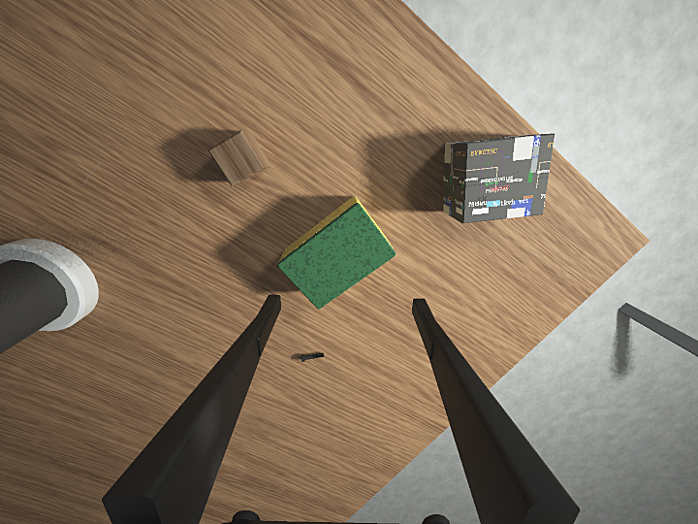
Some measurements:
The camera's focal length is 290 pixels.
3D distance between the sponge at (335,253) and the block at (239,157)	0.11 m
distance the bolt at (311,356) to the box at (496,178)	0.25 m
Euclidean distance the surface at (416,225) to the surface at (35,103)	0.33 m
